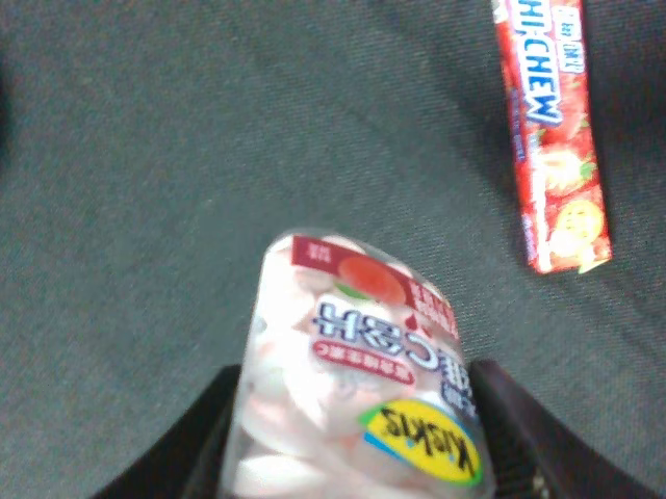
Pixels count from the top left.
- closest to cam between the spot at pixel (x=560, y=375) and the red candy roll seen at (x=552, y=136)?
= red candy roll seen at (x=552, y=136)
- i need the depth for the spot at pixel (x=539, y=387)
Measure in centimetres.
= 30.1
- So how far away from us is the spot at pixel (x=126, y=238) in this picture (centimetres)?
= 29.4
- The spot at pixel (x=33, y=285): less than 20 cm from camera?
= No.
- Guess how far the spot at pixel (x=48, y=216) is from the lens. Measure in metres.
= 0.293
